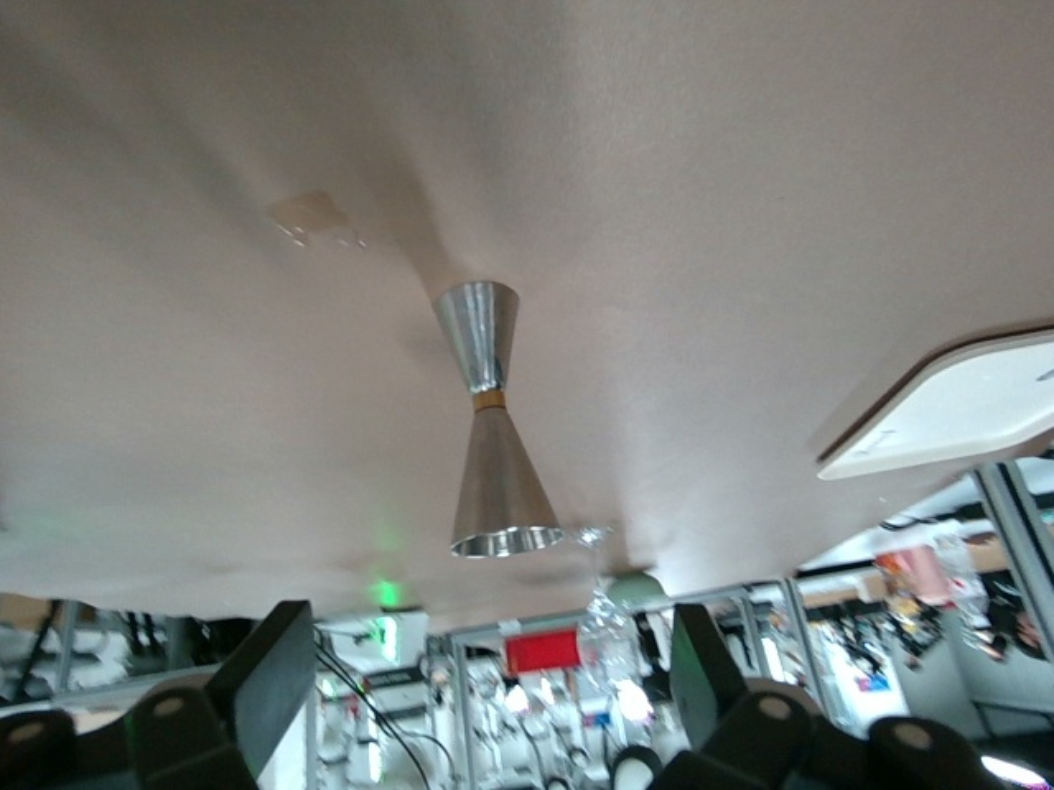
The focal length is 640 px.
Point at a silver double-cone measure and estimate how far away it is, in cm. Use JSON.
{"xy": [506, 517], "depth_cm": 24.1}
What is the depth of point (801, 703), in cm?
11.1
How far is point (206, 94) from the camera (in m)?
0.183
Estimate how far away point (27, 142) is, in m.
0.190
